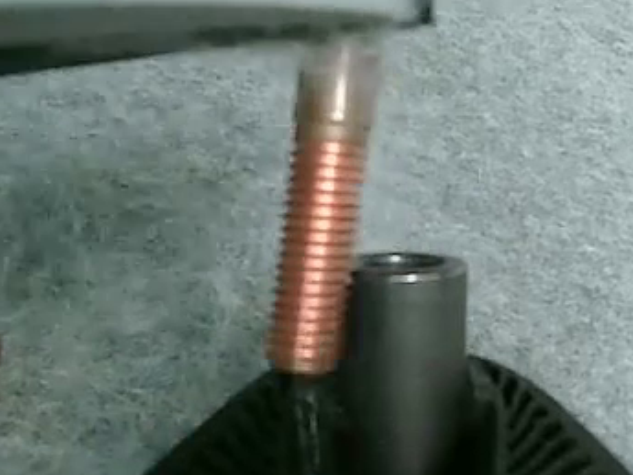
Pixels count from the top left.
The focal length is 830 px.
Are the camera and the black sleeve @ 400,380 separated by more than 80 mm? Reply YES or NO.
YES
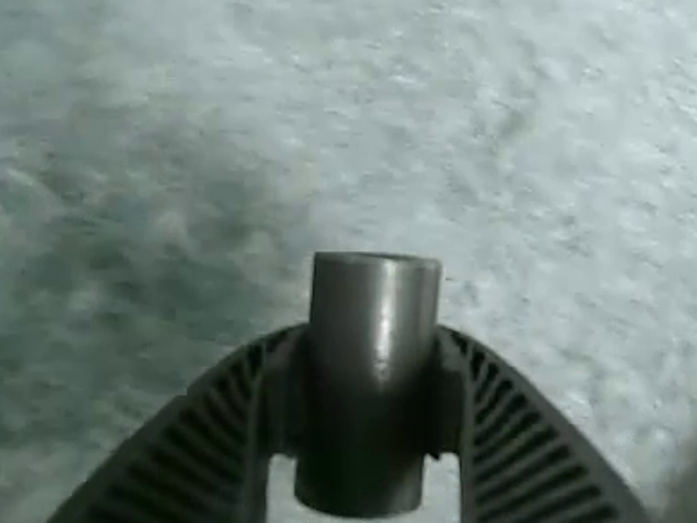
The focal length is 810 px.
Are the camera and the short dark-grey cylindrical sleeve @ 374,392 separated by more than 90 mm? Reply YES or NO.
YES
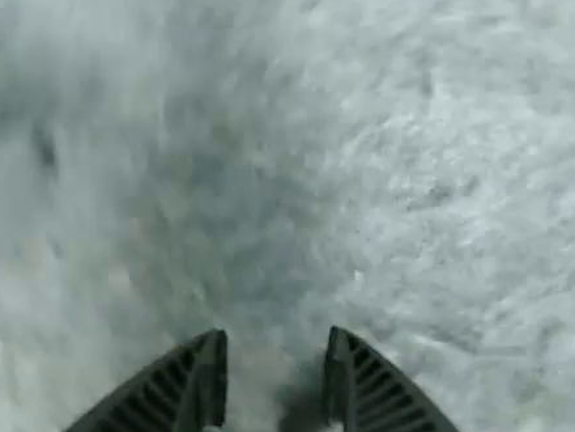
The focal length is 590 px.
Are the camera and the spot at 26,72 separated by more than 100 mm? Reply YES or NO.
YES
